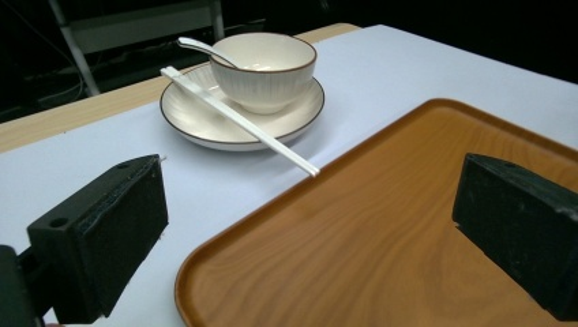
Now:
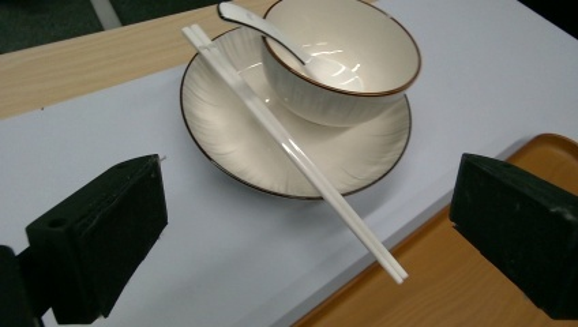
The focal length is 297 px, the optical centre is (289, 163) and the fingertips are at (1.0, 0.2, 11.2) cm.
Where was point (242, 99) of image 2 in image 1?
[203, 98]
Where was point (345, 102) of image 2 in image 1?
[264, 81]
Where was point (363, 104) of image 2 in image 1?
[276, 79]
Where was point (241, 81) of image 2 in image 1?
[201, 89]
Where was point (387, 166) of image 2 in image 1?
[311, 118]
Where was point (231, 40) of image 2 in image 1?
[196, 74]
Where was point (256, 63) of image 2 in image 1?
[216, 86]
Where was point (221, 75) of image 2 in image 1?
[187, 88]
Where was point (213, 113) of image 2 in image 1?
[186, 117]
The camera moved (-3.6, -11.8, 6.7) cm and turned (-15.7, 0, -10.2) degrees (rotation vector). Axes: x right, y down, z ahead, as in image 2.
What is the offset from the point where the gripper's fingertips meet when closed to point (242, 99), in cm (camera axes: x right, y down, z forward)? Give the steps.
Match in image 1: (203, 98)
Lens distortion: small
With the camera's turn undone = (203, 98) rotated by (15.7, 0, 10.2) degrees = (215, -12)
Shift in y = -12 - 99 = -111 px
Pixels from centre = -12 - 163 = -175 px
Depth = (focal length * move down - pixels from centre * move ahead) / shift = (297 * (-11.8) - (-175) * 6.7) / (-111) = (-3504.6 - (-1172.5)) / (-111) = -2332.1 / (-111) = 21.0 cm
Right of the camera = (x - centre x) * depth / focal length = (242 - 289) * 21.0 / 297 = -3.3 cm
Down from the camera = (y - centre y) * depth / focal length = (99 - 163) * 21.0 / 297 = -4.5 cm
Offset = (right, down, depth) - fingertips = (-3.3, -4.5, 21.0) - (1.0, 0.2, 11.2) = (-4.3, -4.7, 9.8) cm
Between the fingers? no
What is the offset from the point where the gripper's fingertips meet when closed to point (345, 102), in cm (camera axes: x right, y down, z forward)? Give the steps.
Match in image 1: (264, 81)
Lens distortion: small
With the camera's turn undone = (264, 81) rotated by (15.7, 0, 10.2) degrees = (286, -20)
Shift in y = -20 - 102 = -122 px
Pixels from centre = -20 - 163 = -183 px
Depth = (focal length * move down - pixels from centre * move ahead) / shift = (297 * (-11.8) - (-183) * 6.7) / (-122) = (-3504.6 - (-1226.1)) / (-122) = -2278.5 / (-122) = 18.7 cm
Right of the camera = (x - centre x) * depth / focal length = (345 - 289) * 18.7 / 297 = 3.5 cm
Down from the camera = (y - centre y) * depth / focal length = (102 - 163) * 18.7 / 297 = -3.8 cm
Offset = (right, down, depth) - fingertips = (3.5, -3.8, 18.7) - (1.0, 0.2, 11.2) = (2.5, -4.0, 7.5) cm
Between the fingers? no
